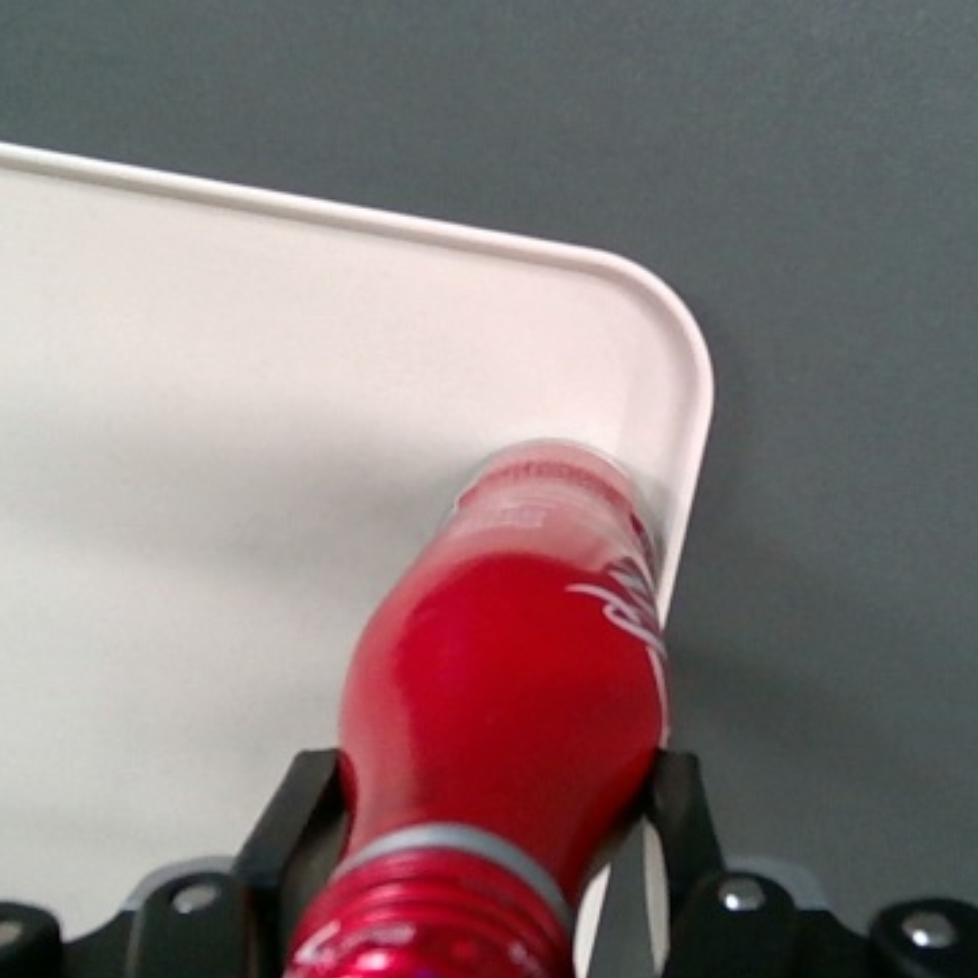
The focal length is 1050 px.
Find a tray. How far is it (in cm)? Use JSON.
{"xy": [25, 557], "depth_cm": 28.1}
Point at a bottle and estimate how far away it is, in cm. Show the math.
Pixel: (503, 703)
Edges: (341, 750), (631, 816)
Size in the image = √((631 - 341)² + (816 - 750)²) = 297 px
Real size ≈ 3.8 cm
Distance = focal length · real size / size in the image = 1050 · 3.8 / 297 = 13.4 cm
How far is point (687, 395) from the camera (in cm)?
26.3
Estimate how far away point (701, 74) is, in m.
0.246
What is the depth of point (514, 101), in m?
0.249
